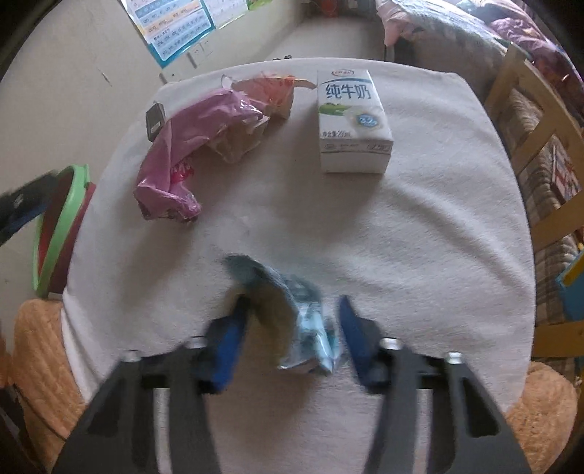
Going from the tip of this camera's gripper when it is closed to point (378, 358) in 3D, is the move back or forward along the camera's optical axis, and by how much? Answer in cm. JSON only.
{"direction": "back", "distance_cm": 6.0}

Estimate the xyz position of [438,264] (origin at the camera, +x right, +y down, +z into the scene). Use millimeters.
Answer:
(103, 13, 133)

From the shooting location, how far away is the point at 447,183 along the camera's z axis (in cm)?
15.0

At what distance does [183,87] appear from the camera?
26.9 centimetres

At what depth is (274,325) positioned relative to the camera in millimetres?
100

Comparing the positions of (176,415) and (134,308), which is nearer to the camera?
(176,415)

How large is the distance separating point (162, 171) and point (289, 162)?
0.339ft

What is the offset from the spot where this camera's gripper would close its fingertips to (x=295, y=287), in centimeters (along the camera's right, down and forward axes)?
(0.1, -1.6, -2.2)

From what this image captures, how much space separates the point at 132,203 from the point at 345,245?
0.225 metres

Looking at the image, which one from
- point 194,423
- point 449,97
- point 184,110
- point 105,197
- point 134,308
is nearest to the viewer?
point 194,423

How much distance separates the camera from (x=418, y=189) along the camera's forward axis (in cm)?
15.3

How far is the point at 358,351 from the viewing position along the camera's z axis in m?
0.080

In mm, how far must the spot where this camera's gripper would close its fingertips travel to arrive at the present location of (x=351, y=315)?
43

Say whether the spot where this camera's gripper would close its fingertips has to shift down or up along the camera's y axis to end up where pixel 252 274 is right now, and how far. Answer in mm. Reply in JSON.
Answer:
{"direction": "up", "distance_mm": 22}

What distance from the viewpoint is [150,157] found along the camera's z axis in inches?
5.35

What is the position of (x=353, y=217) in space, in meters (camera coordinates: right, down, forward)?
(0.044, -0.020, 0.154)

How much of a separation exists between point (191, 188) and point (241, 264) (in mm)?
118

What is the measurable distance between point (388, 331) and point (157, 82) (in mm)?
885

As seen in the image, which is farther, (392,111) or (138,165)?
(138,165)

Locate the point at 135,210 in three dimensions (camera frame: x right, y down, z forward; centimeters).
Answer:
(-16.7, -3.8, 19.6)

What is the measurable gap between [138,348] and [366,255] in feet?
0.665

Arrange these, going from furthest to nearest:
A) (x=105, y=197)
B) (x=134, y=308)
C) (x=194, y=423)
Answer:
(x=105, y=197) > (x=134, y=308) > (x=194, y=423)

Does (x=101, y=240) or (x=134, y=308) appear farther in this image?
(x=101, y=240)

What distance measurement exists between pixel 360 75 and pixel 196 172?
18.1 cm

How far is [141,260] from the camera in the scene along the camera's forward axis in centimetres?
17.4

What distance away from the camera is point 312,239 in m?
0.154

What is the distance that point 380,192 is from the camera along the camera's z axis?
0.516ft
